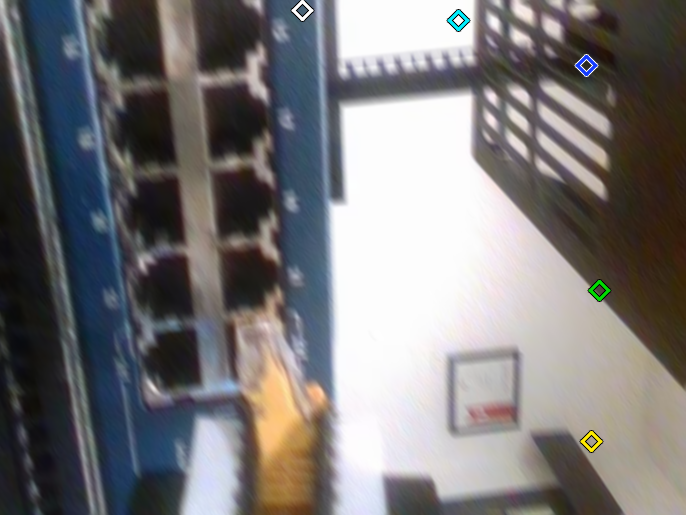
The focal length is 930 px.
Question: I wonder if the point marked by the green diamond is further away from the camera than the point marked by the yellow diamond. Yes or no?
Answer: no

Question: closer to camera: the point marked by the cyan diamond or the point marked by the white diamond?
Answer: point marked by the white diamond

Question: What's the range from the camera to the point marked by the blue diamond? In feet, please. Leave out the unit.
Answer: 1.4

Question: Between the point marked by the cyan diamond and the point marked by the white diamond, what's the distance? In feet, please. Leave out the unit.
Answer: 8.3

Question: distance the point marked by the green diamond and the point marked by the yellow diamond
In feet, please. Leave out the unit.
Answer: 8.6

